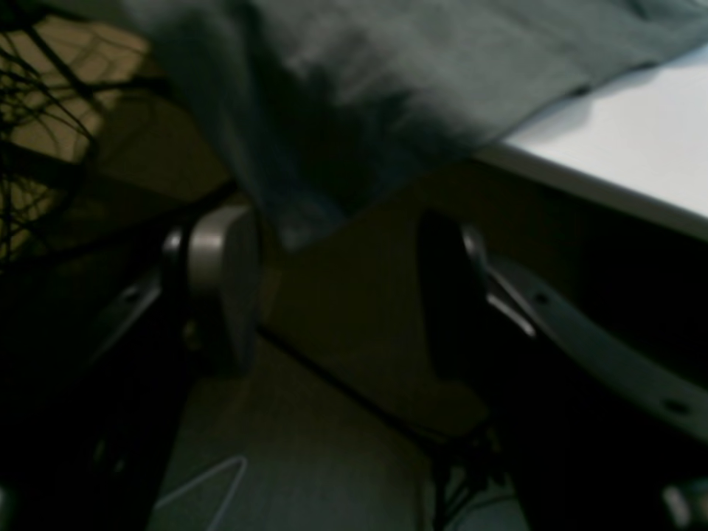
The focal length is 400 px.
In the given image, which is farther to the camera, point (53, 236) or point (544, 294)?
point (53, 236)

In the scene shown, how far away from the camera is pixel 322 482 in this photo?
64.8cm

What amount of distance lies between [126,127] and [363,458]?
2.815ft

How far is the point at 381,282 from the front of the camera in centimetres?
81.6

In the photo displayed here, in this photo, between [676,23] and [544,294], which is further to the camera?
[676,23]

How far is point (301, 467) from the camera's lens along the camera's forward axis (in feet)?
2.12

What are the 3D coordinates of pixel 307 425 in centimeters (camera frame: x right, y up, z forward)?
(-8.0, -26.9, 67.3)

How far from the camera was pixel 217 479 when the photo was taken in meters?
0.60

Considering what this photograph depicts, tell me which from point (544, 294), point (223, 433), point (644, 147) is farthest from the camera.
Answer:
point (223, 433)

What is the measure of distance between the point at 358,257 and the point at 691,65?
0.68 m

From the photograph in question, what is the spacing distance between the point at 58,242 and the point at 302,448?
61.5cm

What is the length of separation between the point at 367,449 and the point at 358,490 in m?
0.06

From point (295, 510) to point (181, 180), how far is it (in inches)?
27.04

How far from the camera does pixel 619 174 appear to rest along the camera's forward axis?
11.7 centimetres

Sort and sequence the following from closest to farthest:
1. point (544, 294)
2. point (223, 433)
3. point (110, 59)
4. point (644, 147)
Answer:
point (544, 294)
point (644, 147)
point (223, 433)
point (110, 59)

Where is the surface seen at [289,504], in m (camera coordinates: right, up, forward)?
(-0.101, -0.373, 0.622)

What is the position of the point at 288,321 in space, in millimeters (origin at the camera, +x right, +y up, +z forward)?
(-120, -103, 730)

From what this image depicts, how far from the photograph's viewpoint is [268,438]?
2.125 ft

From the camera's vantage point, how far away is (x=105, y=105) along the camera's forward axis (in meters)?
0.90

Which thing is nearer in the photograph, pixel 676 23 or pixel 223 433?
pixel 676 23

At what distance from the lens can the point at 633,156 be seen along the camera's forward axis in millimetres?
122

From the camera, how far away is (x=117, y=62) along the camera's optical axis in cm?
94.6

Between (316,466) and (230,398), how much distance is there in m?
0.18
